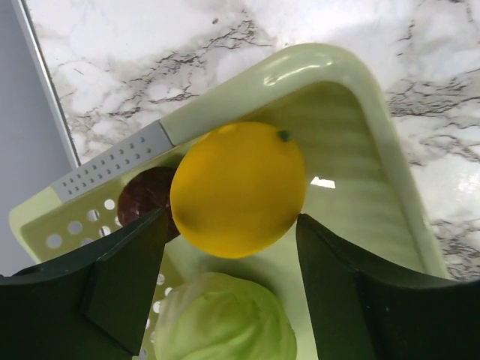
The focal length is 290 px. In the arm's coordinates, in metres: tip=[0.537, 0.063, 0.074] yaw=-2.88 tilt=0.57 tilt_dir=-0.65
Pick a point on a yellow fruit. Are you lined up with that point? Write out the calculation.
Yellow fruit: pixel (238, 185)
Spot straight below the gripper: (229, 220)
Gap right in the image ≈ 0.008 m
Gap up in the image ≈ 0.023 m
Image right, in the arm's axes = (cos(yaw), sin(yaw)) = (cos(-2.88), sin(-2.88)) = (-0.966, -0.259)
Image up, in the arm's axes = (-sin(yaw), cos(yaw)) = (0.259, -0.966)
Move = gap right * image right + gap up * image up = 0.008 * (-0.966, -0.259) + 0.023 * (0.259, -0.966) = (-0.002, -0.024) m
Target = tip + move = (0.537, 0.063) + (-0.002, -0.024) = (0.535, 0.039) m
Distance to move = sqrt((-0.002)^2 + (-0.024)^2) = 0.024 m
Lined up (within 0.02 m)? 0.024 >= 0.02, so no
